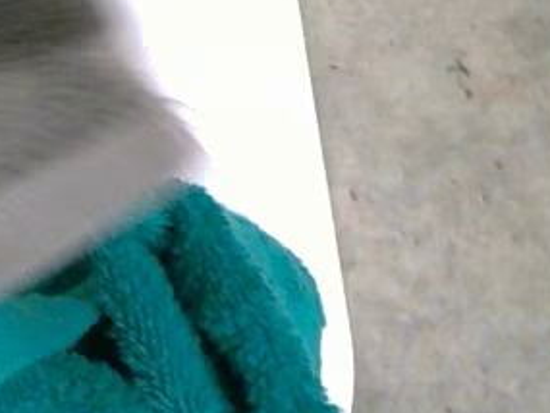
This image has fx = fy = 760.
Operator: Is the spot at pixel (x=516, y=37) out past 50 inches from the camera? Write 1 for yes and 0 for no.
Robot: 0
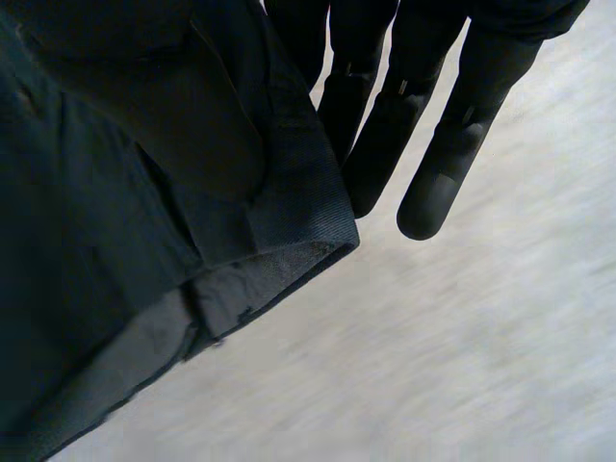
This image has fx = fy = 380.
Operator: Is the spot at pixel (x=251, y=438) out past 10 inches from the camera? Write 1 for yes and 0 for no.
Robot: 1
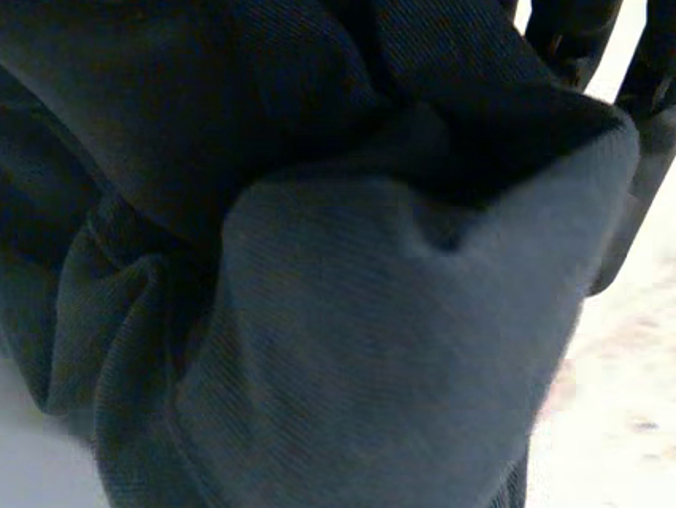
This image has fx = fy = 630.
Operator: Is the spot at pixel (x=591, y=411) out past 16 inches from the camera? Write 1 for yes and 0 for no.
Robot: 1
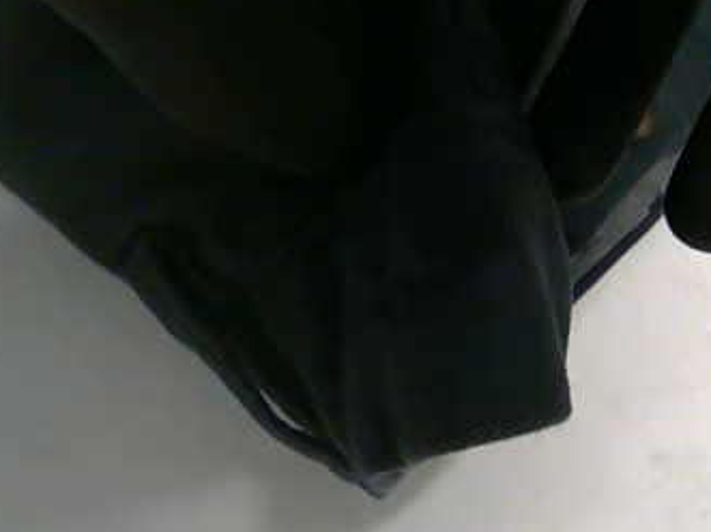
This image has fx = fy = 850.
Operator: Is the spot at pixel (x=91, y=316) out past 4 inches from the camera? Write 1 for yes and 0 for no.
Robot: 1
